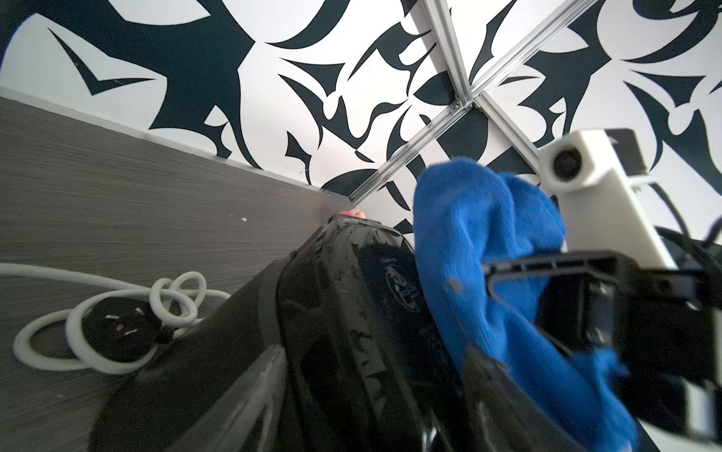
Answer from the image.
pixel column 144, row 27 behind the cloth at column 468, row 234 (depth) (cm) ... 18
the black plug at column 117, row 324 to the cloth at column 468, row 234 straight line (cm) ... 26
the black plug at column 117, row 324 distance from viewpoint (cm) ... 19
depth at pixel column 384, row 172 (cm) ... 80
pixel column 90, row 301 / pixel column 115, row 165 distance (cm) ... 17
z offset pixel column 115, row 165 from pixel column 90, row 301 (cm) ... 10
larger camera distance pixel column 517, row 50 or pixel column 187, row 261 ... pixel column 517, row 50
